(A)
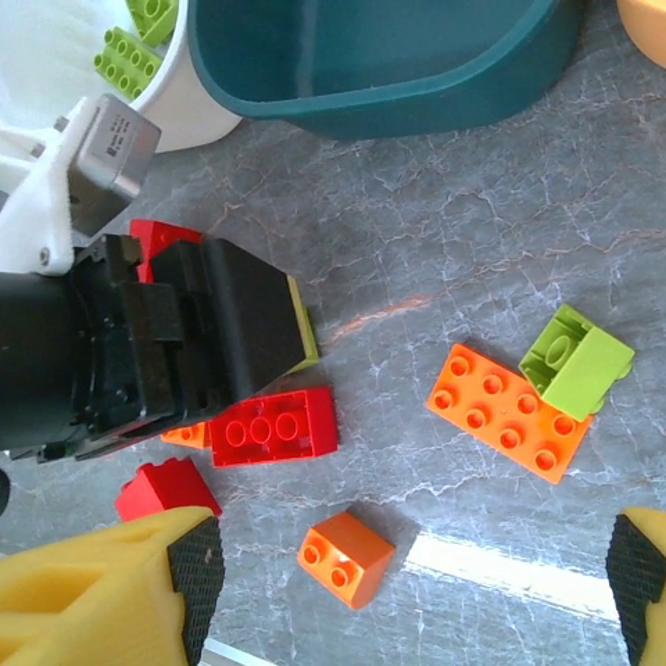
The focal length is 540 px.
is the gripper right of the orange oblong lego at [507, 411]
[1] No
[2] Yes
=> 1
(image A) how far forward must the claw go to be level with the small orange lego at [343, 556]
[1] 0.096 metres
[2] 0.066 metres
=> 1
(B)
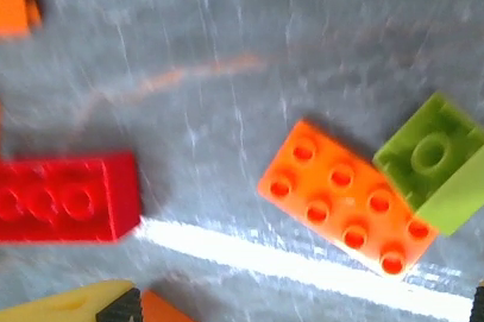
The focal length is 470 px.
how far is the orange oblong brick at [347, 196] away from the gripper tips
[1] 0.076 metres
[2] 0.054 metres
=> 1
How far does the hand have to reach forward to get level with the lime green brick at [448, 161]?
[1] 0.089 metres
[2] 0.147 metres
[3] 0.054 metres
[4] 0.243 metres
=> 3
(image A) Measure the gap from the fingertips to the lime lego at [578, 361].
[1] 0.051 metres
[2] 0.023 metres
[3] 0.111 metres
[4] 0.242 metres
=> 3
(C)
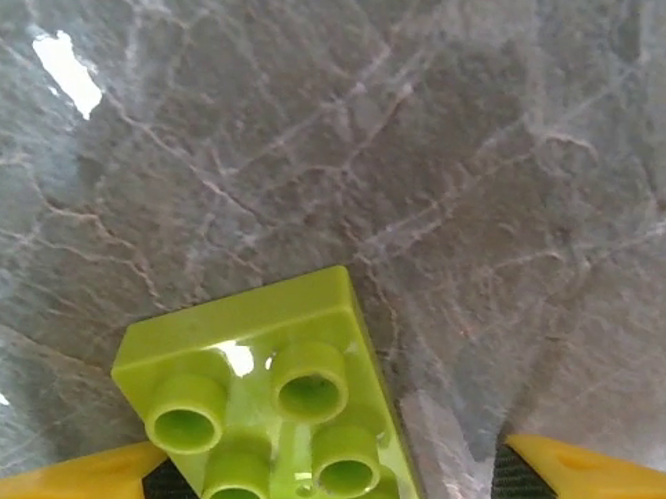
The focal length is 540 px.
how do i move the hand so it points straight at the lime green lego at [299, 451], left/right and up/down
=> left 0.006 metres, then up 0.015 metres
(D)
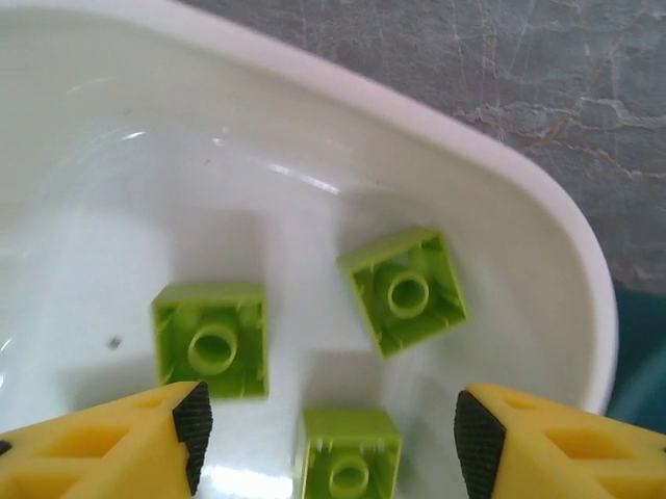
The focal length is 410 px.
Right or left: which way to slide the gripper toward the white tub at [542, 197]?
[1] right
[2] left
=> 1
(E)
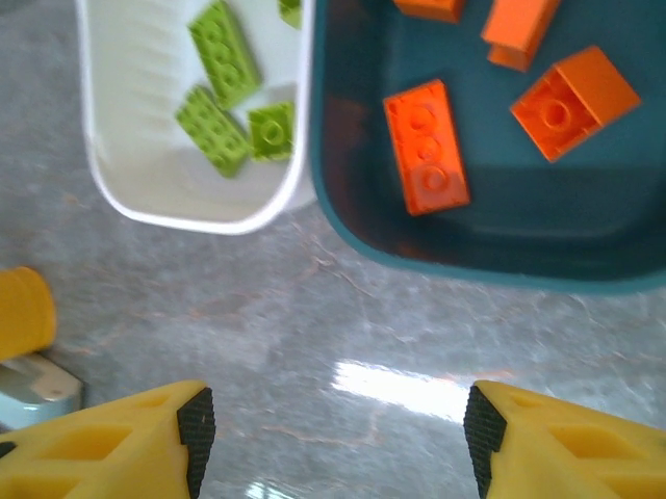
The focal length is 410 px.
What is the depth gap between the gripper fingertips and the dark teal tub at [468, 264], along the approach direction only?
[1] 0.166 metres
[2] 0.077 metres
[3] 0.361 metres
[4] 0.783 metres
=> 2
